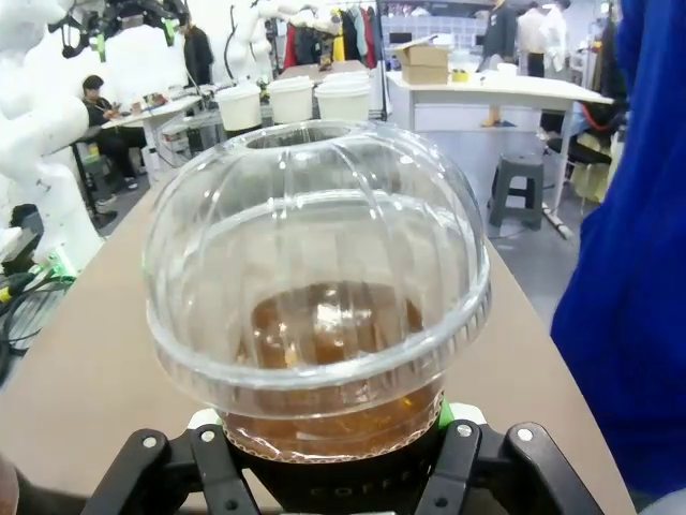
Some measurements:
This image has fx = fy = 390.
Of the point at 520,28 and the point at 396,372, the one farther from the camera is the point at 520,28.
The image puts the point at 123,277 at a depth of 48cm.
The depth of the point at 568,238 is 205cm.
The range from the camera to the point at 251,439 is 9cm.
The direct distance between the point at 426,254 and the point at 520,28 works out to 482cm.
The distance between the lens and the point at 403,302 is 8cm.
